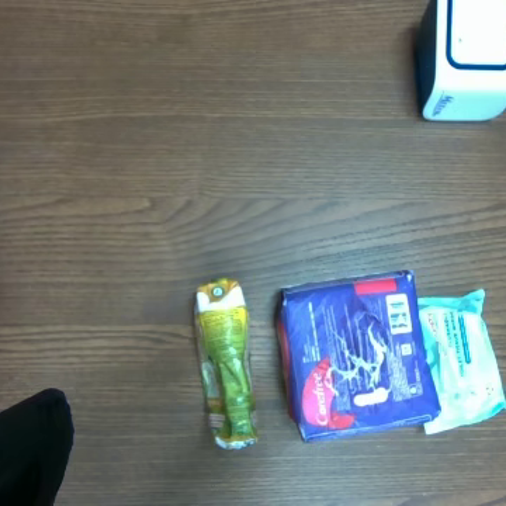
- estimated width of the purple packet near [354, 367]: 0.121 m
